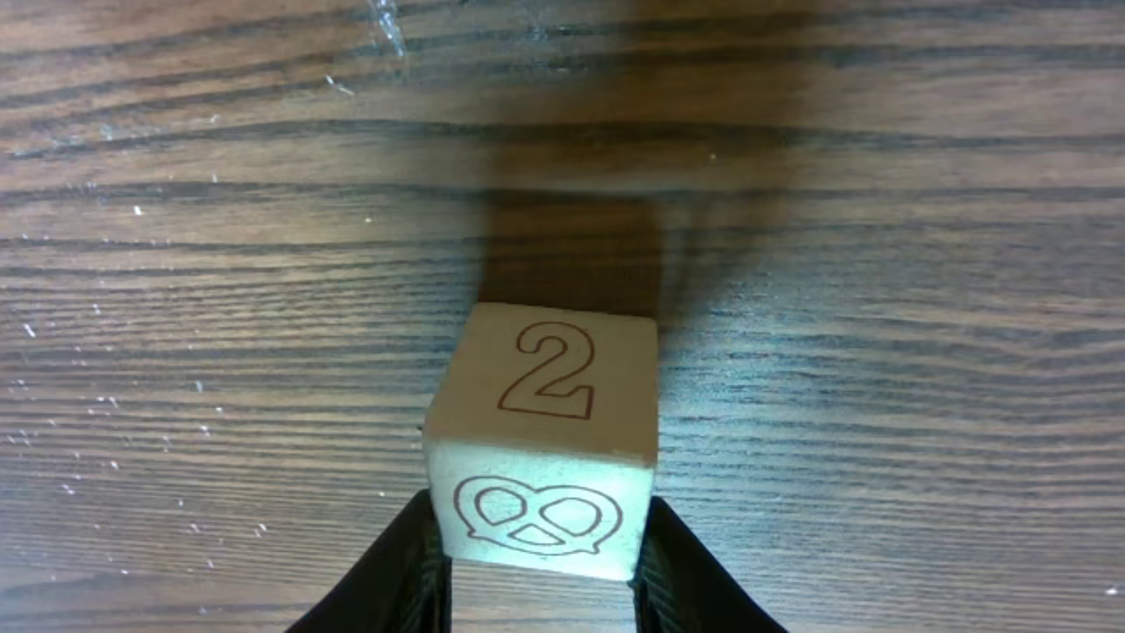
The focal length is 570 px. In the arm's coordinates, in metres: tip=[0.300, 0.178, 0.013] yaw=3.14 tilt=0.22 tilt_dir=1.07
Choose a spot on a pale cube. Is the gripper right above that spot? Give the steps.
Pale cube: at (547, 431)
Where the gripper would land: (556, 523)
Error right in the image ≈ -0.001 m
Error up in the image ≈ 0.029 m
Image right, in the arm's axes = (cos(yaw), sin(yaw)) = (cos(3.14), sin(3.14)) = (-1.000, 0.002)
Image up, in the arm's axes = (-sin(yaw), cos(yaw)) = (-0.002, -1.000)
Move = error right × image right + error up × image up = -0.001 × (-1.000, 0.002) + 0.029 × (-0.002, -1.000) = (0.001, -0.029) m
Target = tip + move = (0.300, 0.178) + (0.001, -0.029) = (0.301, 0.149) m
Distance to move = √(0.001² + (-0.029)²) = 0.029 m
Lined up (within 0.02 m)? 0.029 ≥ 0.02, so no
